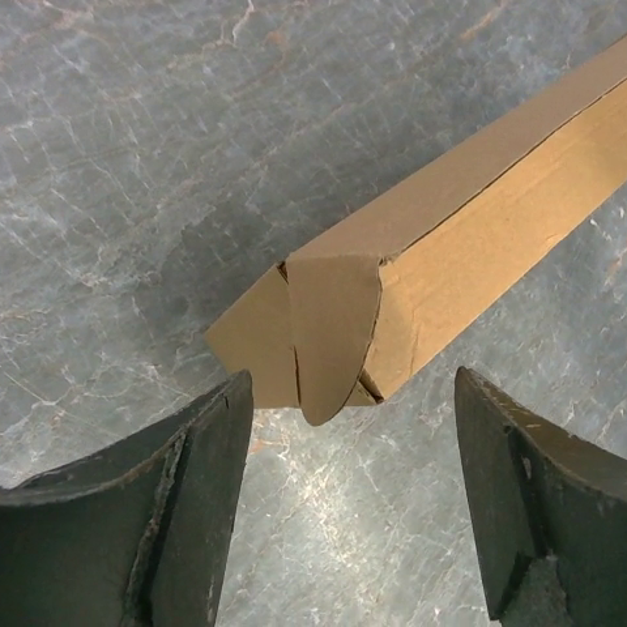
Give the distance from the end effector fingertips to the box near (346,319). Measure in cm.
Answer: 1.8cm.
